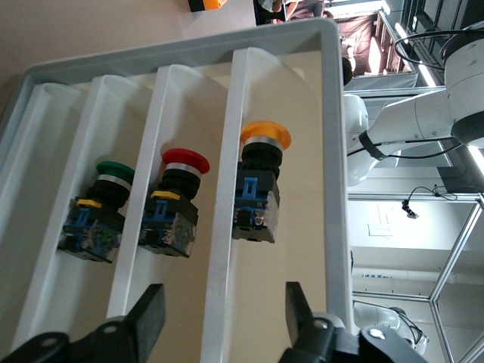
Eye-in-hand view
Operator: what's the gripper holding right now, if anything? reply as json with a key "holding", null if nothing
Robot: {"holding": null}
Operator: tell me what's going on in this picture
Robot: a black two-fingered gripper is over a light grey divided tray with green, red and orange push-button switches in it, and there's a white robot arm off to the right.
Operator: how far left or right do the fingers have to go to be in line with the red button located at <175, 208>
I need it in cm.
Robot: Left: 3.6 cm.
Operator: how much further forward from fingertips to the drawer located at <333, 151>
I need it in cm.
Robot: 1.7 cm.
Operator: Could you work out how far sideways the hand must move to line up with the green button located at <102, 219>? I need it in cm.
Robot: Left: 9.5 cm.
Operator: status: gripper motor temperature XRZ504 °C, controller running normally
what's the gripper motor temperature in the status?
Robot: XRZ504 °C
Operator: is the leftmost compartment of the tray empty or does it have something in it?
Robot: it's empty
